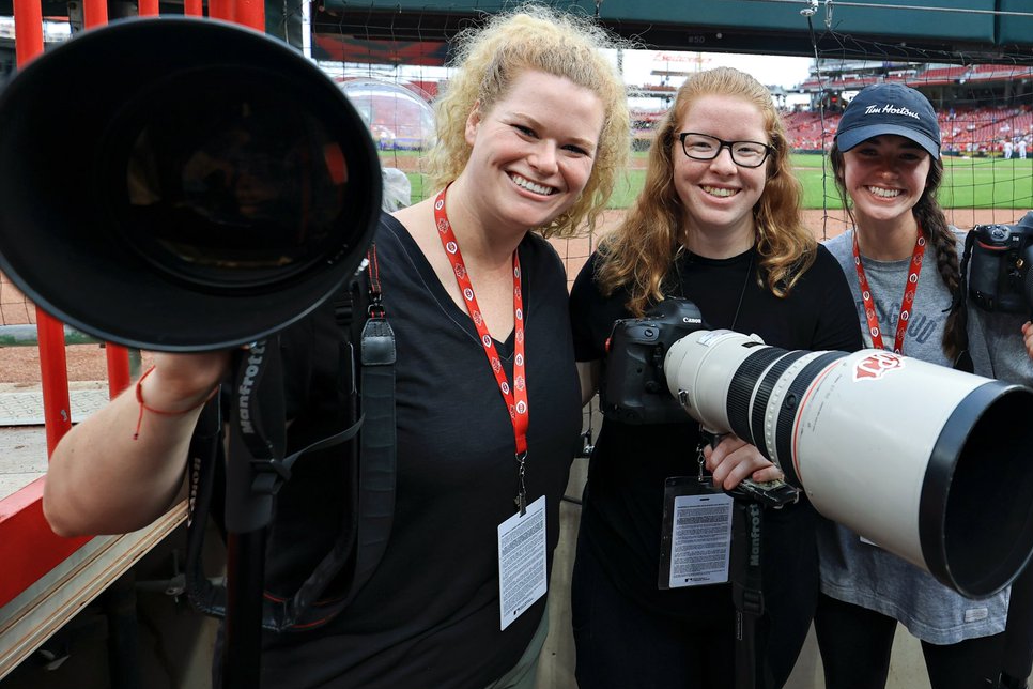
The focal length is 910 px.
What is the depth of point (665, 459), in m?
1.292
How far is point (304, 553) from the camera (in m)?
0.920
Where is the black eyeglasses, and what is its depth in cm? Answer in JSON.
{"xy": [718, 146], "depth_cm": 129.4}
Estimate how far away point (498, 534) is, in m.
1.035
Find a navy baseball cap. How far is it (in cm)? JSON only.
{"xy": [890, 118], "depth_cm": 138.2}
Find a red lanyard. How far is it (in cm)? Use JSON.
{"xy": [483, 333], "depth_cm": 105.1}
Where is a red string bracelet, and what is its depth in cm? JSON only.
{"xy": [160, 410], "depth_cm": 70.9}
